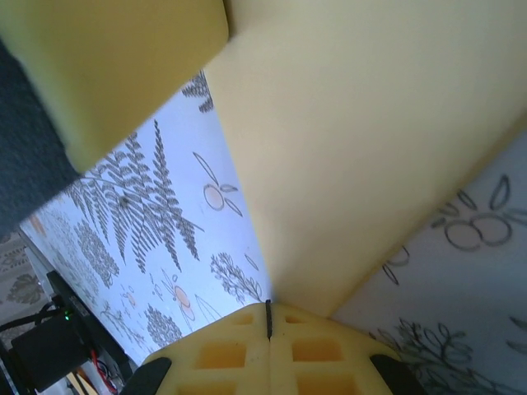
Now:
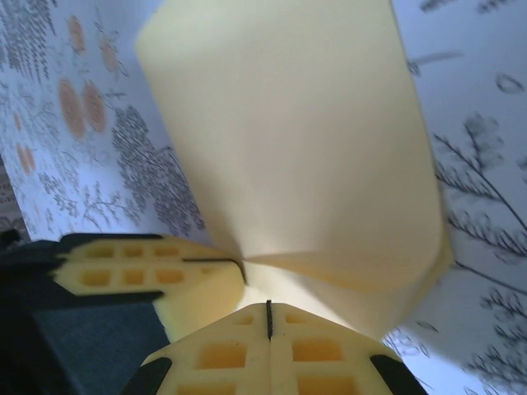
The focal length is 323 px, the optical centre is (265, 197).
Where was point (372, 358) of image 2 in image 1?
on the gripper
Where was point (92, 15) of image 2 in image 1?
out of view
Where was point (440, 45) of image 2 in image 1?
out of view
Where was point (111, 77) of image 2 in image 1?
out of view
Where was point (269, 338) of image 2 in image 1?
on the gripper
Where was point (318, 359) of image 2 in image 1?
on the gripper
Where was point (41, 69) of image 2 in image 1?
out of view
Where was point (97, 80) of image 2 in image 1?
out of view
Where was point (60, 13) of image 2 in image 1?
out of view
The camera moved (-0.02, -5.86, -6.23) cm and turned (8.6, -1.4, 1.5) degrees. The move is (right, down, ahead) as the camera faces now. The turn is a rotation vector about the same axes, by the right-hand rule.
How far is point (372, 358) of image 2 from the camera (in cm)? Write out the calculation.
In image 1: it moves with the camera, so can't triangulate
Depth ≈ 6.1 cm
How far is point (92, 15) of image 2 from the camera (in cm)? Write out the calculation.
In image 1: out of view, so can't triangulate
Depth ≈ 15.7 cm
